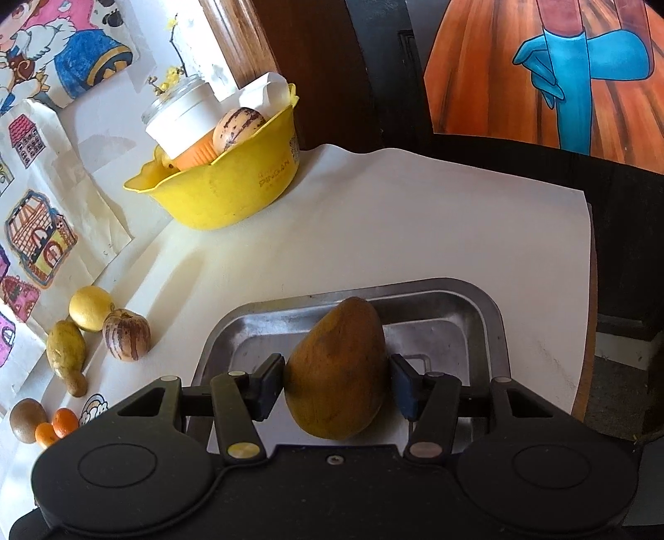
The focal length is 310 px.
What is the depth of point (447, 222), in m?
0.240
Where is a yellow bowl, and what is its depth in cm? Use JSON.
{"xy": [213, 195], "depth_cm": 26.7}
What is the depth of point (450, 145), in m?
0.512
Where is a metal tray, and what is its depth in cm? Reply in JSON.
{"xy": [446, 325], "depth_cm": 17.2}
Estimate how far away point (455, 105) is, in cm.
44.2
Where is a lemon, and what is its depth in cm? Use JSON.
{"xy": [91, 302], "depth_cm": 26.3}
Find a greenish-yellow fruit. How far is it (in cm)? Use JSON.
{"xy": [335, 376], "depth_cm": 11.6}
